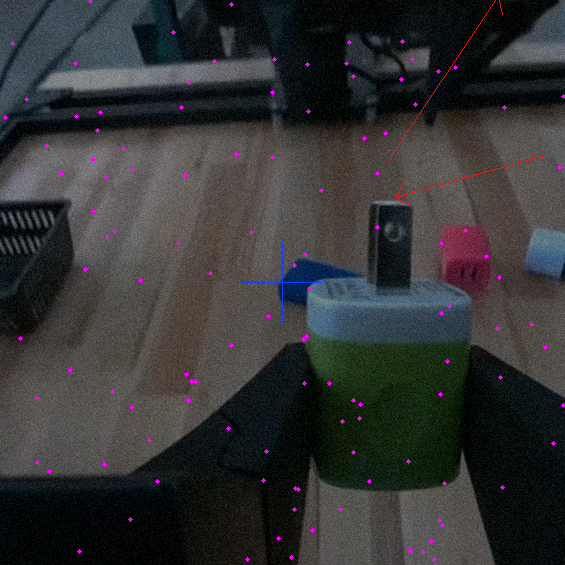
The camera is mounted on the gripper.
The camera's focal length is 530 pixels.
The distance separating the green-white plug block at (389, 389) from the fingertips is 2.3 cm.
